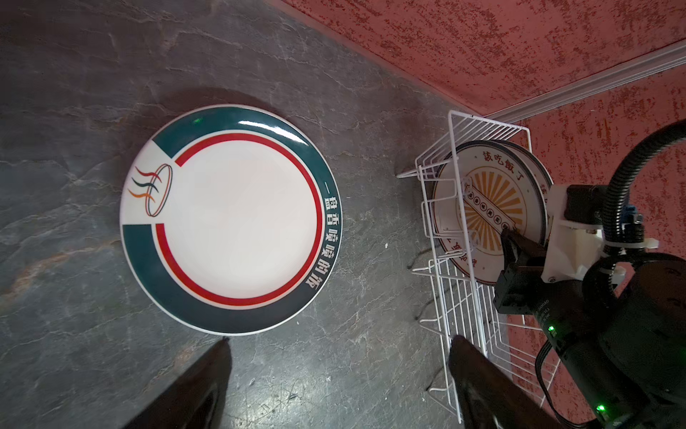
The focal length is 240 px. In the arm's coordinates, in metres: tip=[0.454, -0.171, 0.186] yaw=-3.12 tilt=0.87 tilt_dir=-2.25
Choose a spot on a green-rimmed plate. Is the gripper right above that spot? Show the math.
Green-rimmed plate: pixel (238, 218)
Going straight down, the gripper lands at: (228, 296)
Error right in the picture ≈ 0.005 m
Error up in the picture ≈ 0.069 m
Picture right, in the arm's axes = (cos(yaw), sin(yaw)) = (cos(-3.12), sin(-3.12)) = (-1.000, -0.022)
Picture up, in the arm's axes = (-sin(yaw), cos(yaw)) = (0.022, -1.000)
Move = error right · picture right + error up · picture up = 0.005 · (-1.000, -0.022) + 0.069 · (0.022, -1.000) = (-0.003, -0.069) m
New position = tip + move = (0.454, -0.171) + (-0.003, -0.069) = (0.451, -0.240) m
Length of the move = √((-0.003)² + (-0.069)²) = 0.069 m
Lined up (within 0.02 m)? 0.069 ≥ 0.02, so no
